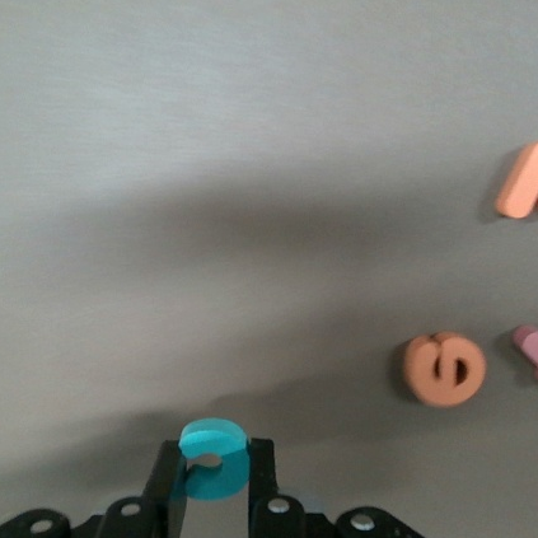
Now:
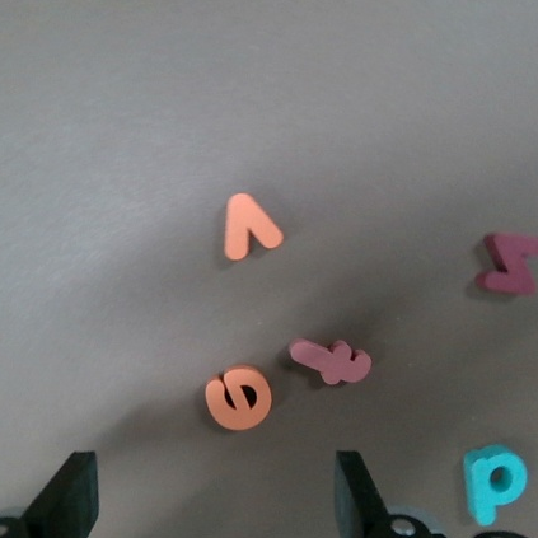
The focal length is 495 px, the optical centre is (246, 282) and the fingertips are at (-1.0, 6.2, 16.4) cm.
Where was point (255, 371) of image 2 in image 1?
[475, 348]
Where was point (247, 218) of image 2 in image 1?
out of view
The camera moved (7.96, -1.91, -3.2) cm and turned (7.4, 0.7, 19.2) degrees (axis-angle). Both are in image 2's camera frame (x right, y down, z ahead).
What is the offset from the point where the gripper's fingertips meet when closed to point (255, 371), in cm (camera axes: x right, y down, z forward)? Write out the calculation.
Same point in image 1: (475, 348)
Lens distortion: small
Without the rotation = (475, 348) rotated by (-7.4, -0.7, -19.2) degrees = (491, 333)
Shift in x = 491 − 255 = 236 px
Pixels from centre = 491 − 246 = 245 px
Depth = (focal length × move right − pixels from centre × move ahead) / shift = (495 × 7.96 − 245 × (-3.2)) / 236 = (3940.2 − (-784)) / 236 = 4724.2 / 236 = 20.0 cm
Right of the camera = (x − centre x) × depth / focal length = (255 − 246) × 20.0 / 495 = 0.4 cm
Down from the camera = (y − centre y) × depth / focal length = (371 − 282) × 20.0 / 495 = 3.6 cm
Offset = (right, down, depth) − fingertips = (0.4, 3.6, 20.0) − (-1.0, 6.2, 16.4) = (1.4, -2.6, 3.6) cm
Is that point where the fingertips would close? no
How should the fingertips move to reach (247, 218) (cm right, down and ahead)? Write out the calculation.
Same point in image 1: out of view, so can't triangulate
Depth ≈ 19.0 cm
Right of the camera = (x − centre x) × depth / focal length = (247 − 246) × 19.0 / 495 = 0.0 cm
Down from the camera = (y − centre y) × depth / focal length = (218 − 282) × 19.0 / 495 = -2.5 cm
Offset = (right, down, depth) − fingertips = (0.0, -2.5, 19.0) − (-1.0, 6.2, 16.4) = (1.0, -8.7, 2.6) cm
Is that point where the fingertips would close? no
